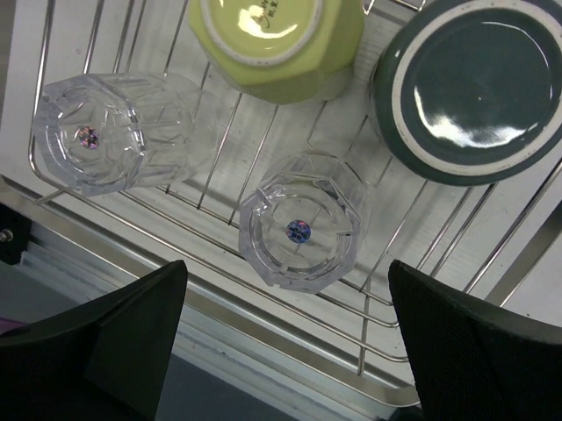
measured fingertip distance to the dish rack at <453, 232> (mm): 182
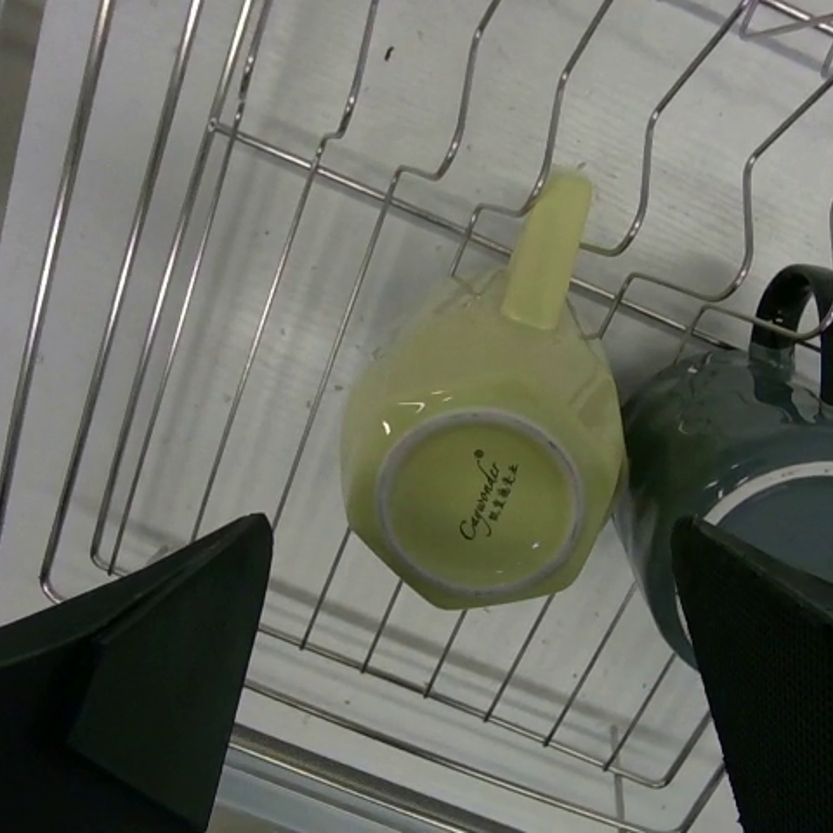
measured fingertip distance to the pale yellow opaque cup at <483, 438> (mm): 16
